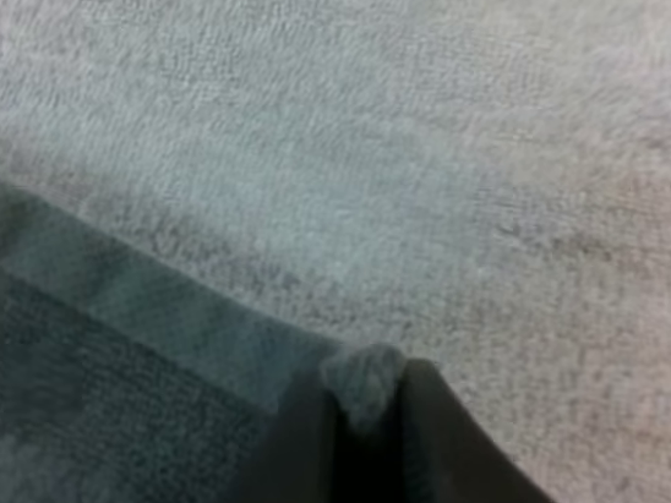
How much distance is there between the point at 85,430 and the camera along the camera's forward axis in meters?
0.207

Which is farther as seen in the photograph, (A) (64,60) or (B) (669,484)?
(A) (64,60)

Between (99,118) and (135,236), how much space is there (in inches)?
1.63

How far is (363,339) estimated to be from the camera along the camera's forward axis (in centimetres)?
20.0

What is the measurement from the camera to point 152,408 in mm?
207

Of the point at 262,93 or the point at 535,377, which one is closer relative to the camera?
the point at 535,377

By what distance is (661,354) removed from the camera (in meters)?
0.195

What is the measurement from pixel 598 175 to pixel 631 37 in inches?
1.85

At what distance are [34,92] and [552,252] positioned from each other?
0.534 feet

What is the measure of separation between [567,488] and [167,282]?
121 mm

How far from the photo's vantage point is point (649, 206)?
20.8cm

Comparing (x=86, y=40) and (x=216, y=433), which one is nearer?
(x=216, y=433)

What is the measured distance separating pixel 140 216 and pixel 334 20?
0.281ft

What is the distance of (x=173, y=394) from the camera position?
20.7cm

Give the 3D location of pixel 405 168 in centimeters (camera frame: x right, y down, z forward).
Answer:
(2.0, -2.4, 21.6)

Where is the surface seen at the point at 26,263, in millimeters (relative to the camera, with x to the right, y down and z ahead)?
(-94, 4, 226)

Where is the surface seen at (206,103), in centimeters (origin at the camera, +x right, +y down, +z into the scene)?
(-3.9, -4.5, 22.7)

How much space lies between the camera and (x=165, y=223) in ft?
0.706

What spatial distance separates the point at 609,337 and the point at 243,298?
0.098 m

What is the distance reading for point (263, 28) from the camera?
0.235 meters

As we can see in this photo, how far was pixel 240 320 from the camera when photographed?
21.0 cm
